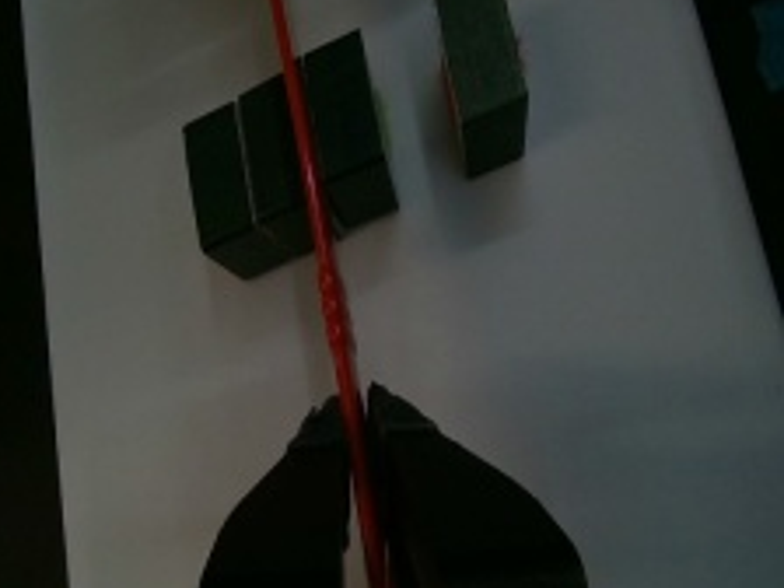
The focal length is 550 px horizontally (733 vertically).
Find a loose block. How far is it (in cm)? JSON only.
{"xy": [481, 68], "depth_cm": 16.5}
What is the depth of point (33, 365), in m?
0.257
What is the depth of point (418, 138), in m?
0.208
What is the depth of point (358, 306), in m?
0.208
